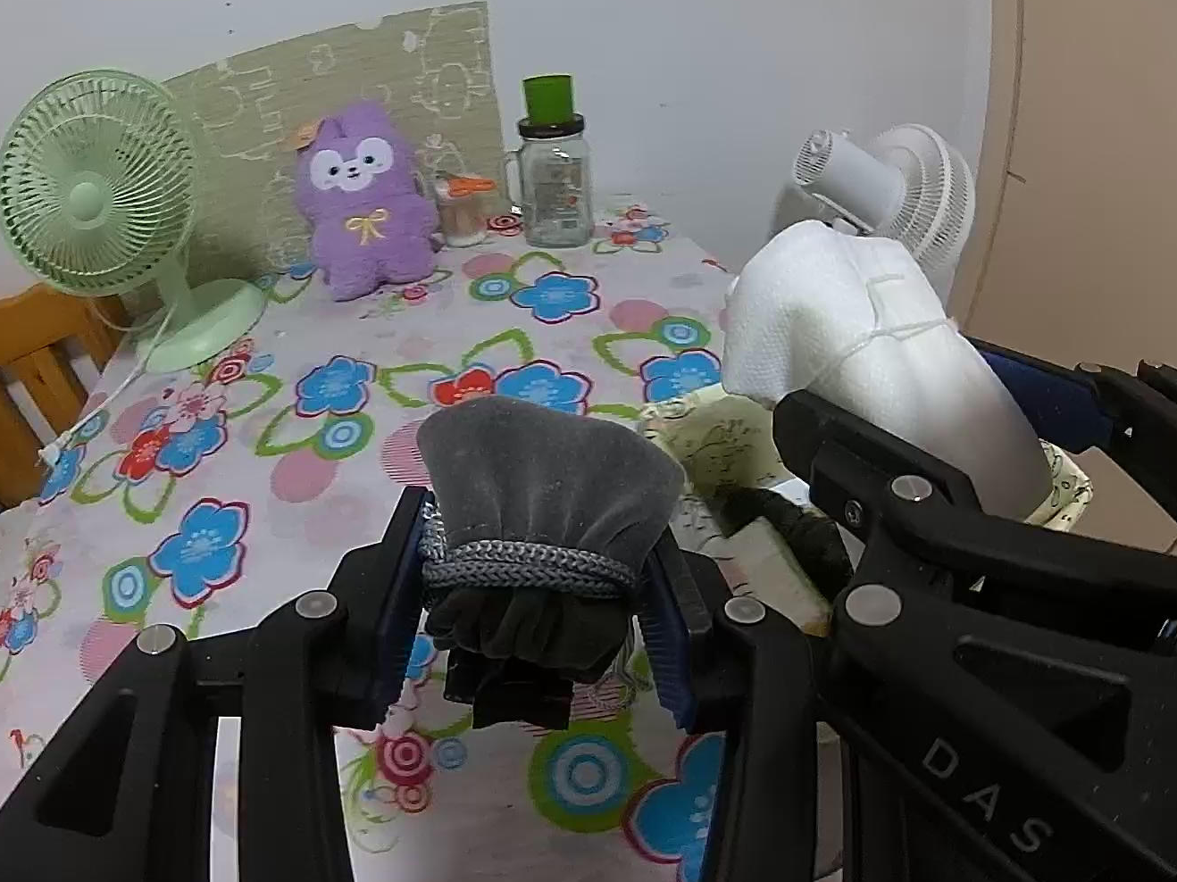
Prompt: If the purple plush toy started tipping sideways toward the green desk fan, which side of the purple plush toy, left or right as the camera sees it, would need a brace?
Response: left

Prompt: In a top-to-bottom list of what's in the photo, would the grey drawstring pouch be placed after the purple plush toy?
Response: yes

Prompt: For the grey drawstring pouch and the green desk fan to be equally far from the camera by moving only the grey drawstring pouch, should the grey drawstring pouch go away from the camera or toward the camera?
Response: away from the camera

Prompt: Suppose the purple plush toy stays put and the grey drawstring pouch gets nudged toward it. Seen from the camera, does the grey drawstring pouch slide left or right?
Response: left

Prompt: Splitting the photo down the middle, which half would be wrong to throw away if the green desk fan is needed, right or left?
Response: left

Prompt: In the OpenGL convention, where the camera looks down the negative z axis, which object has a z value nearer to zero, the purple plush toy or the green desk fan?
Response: the green desk fan

